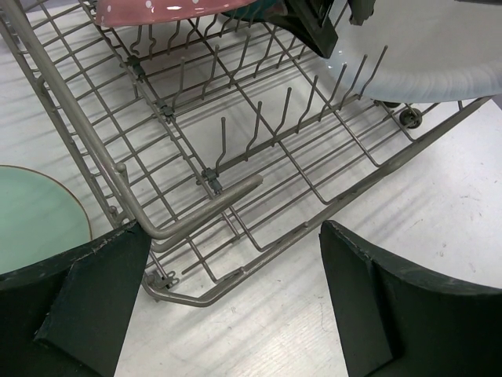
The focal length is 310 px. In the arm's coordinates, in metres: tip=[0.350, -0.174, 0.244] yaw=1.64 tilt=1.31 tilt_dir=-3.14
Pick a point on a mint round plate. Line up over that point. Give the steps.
Mint round plate: at (44, 221)
Going straight down, the gripper lands at: (193, 284)
Error right in the image ~ -0.171 m
Error up in the image ~ 0.060 m
Image right, in the arm's axes = (cos(yaw), sin(yaw)) = (cos(1.64), sin(1.64)) = (-0.069, 0.998)
Image up, in the arm's axes = (-sin(yaw), cos(yaw)) = (-0.998, -0.069)
Move = error right * image right + error up * image up = -0.171 * (-0.069, 0.998) + 0.060 * (-0.998, -0.069) = (-0.048, -0.175) m
New position = tip + move = (0.350, -0.174) + (-0.048, -0.175) = (0.302, -0.349) m
Distance to move = sqrt((-0.048)**2 + (-0.175)**2) = 0.181 m
Lined up before the move (within 0.02 m)? 0.181 >= 0.02, so no
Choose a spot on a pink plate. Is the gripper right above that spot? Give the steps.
Pink plate: at (115, 13)
Going straight down, the gripper lands at: (193, 284)
Error right in the image ~ -0.110 m
Error up in the image ~ 0.246 m
Image right, in the arm's axes = (cos(yaw), sin(yaw)) = (cos(1.64), sin(1.64)) = (-0.069, 0.998)
Image up, in the arm's axes = (-sin(yaw), cos(yaw)) = (-0.998, -0.069)
Move = error right * image right + error up * image up = -0.110 * (-0.069, 0.998) + 0.246 * (-0.998, -0.069) = (-0.238, -0.127) m
New position = tip + move = (0.350, -0.174) + (-0.238, -0.127) = (0.112, -0.301) m
Distance to move = sqrt((-0.238)**2 + (-0.127)**2) = 0.270 m
Lined up (within 0.02 m)? 0.270 >= 0.02, so no
